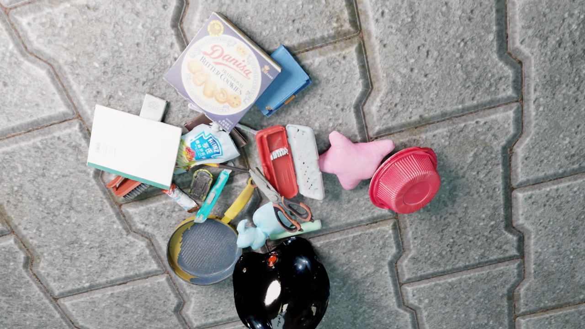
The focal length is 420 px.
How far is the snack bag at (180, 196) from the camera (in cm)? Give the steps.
Edges: (170, 186), (198, 209)
Real size ~ 9.3 cm
Apparent size = sqrt((198 - 170)**2 + (209 - 186)**2) = 36 px
Distance = focal length * real size / apparent size = 420 * 9.3 / 36 = 108.5 cm
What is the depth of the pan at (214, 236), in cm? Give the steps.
Edges: (167, 244), (255, 187)
Real size ~ 27.1 cm
Apparent size = sqrt((255 - 167)**2 + (244 - 187)**2) = 105 px
Distance = focal length * real size / apparent size = 420 * 27.1 / 105 = 108.4 cm
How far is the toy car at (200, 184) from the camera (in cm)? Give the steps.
Edges: (206, 169), (195, 200)
Real size ~ 8.2 cm
Apparent size = sqrt((206 - 195)**2 + (200 - 169)**2) = 33 px
Distance = focal length * real size / apparent size = 420 * 8.2 / 33 = 104.4 cm
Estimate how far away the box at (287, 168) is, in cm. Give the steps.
Edges: (277, 125), (277, 202)
Real size ~ 18.6 cm
Apparent size = 202 - 125 = 77 px
Distance = focal length * real size / apparent size = 420 * 18.6 / 77 = 101.5 cm
